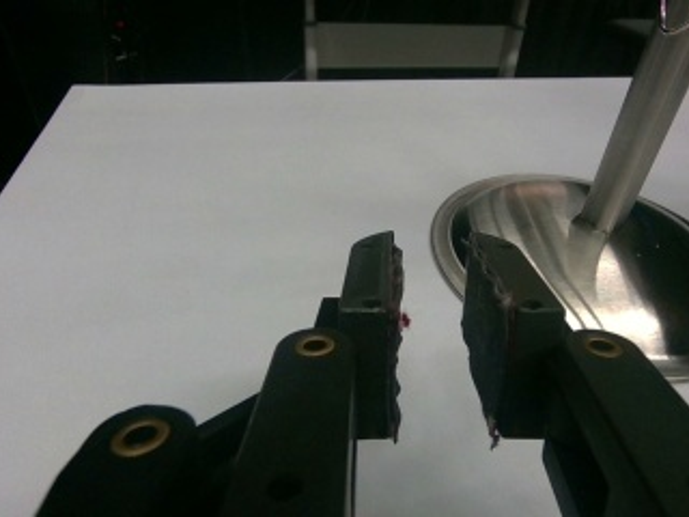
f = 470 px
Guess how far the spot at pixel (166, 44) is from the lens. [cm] 177.9 cm.
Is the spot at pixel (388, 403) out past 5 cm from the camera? Yes.
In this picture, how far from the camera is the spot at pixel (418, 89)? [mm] 383 mm.
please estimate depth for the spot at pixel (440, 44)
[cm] 158.3 cm.
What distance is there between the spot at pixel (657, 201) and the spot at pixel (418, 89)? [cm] 20.6 cm.
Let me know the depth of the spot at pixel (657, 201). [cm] 25.4 cm.
